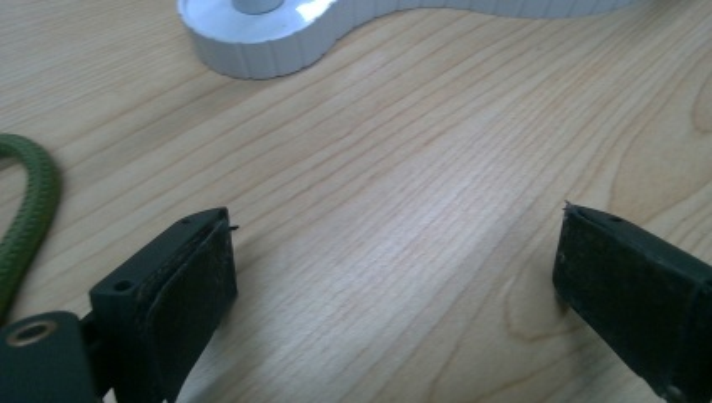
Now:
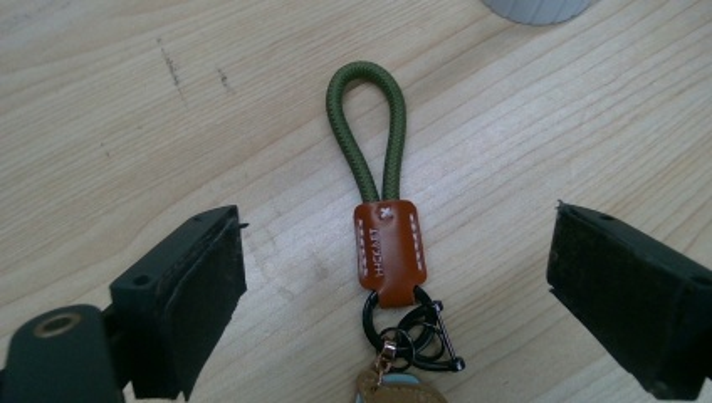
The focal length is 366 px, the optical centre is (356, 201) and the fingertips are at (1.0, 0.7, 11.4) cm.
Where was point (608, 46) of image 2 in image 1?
[344, 96]
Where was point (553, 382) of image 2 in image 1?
out of view
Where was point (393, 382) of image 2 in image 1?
out of view
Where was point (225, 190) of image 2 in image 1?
out of view
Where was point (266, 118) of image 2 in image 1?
out of view
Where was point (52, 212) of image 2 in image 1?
out of view
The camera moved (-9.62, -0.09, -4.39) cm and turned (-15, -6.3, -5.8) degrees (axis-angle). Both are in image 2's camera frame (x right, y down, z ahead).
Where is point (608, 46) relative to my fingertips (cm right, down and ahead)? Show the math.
Match in image 1: (344, 96)
Lens distortion: small
Without the rotation = (344, 96) rotated by (15, 6.3, 5.8) degrees = (403, -18)
Parallax in x = 403 - 608 = -205 px
Pixels from centre = 403 - 356 = 47 px
Depth = (focal length * move right - pixels from centre * move ahead) / parallax = (366 * (-9.62) - 47 * (-4.39)) / (-205) = (-3520.92 - (-206.33)) / (-205) = -3314.59 / (-205) = 16.2 cm
Right of the camera = (x - centre x) * depth / focal length = (608 - 356) * 16.2 / 366 = 11.2 cm
Down from the camera = (y - centre y) * depth / focal length = (46 - 201) * 16.2 / 366 = -6.9 cm
Offset = (right, down, depth) - fingertips = (11.2, -6.9, 16.2) - (1.0, 0.7, 11.4) = (10.2, -7.6, 4.8) cm
Between the fingers? no
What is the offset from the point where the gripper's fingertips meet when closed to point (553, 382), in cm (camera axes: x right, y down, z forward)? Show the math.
Match in image 1: out of view, so can't triangulate
Estimated depth: about 13.0 cm
Right of the camera = (x - centre x) * depth / focal length = (553 - 356) * 13.0 / 366 = 7.0 cm
Down from the camera = (y - centre y) * depth / focal length = (382 - 201) * 13.0 / 366 = 6.4 cm
Offset = (right, down, depth) - fingertips = (7.0, 6.4, 13.0) - (1.0, 0.7, 11.4) = (6.0, 5.7, 1.6) cm
Between the fingers? no
